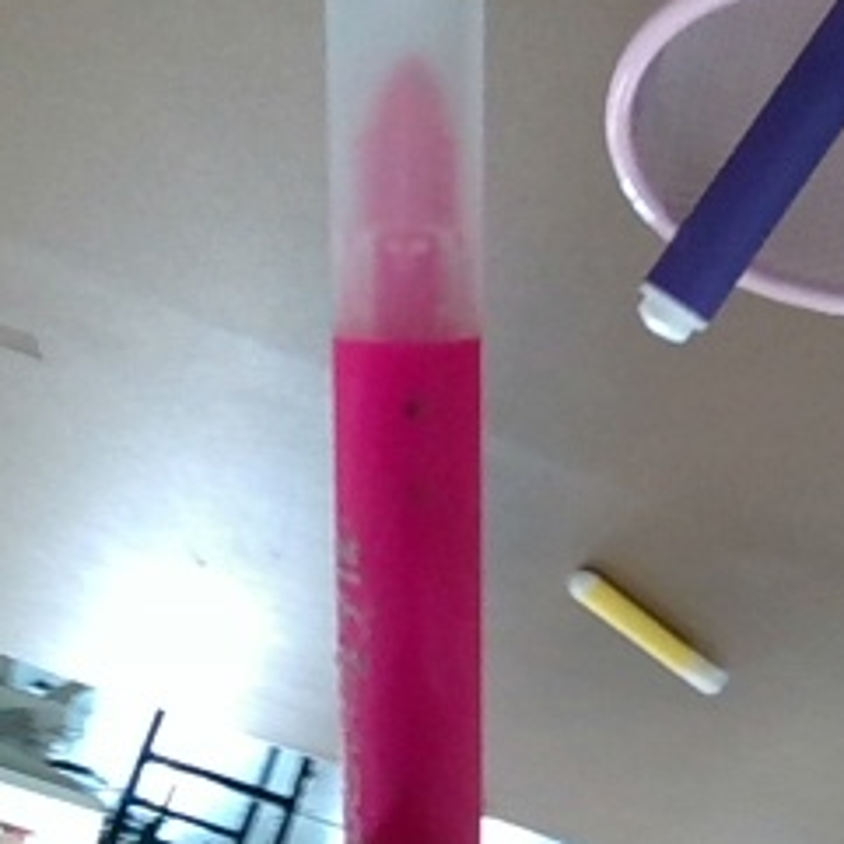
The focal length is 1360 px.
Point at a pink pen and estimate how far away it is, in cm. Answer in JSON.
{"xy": [400, 8], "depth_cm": 12.0}
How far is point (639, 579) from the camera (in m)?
0.68
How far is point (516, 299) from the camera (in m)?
0.48
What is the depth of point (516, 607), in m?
0.77
